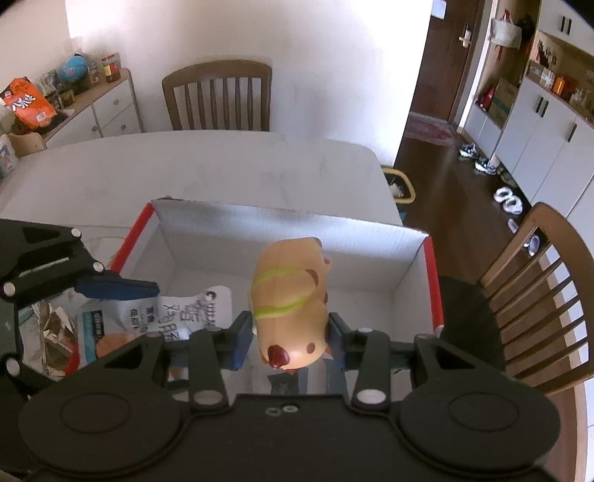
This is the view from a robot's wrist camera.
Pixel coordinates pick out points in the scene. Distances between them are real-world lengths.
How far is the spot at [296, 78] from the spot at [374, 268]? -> Roughly 104.5 cm.
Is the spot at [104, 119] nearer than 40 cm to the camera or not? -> No.
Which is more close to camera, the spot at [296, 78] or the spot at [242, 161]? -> The spot at [242, 161].
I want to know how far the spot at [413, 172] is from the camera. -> Roughly 183.4 cm.
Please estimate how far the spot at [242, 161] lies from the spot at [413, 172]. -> Roughly 172.5 cm.
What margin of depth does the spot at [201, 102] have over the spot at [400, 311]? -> Roughly 75.4 cm.
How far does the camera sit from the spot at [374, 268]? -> Roughly 29.1 cm.
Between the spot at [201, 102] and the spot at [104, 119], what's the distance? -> Roughly 44.2 cm.
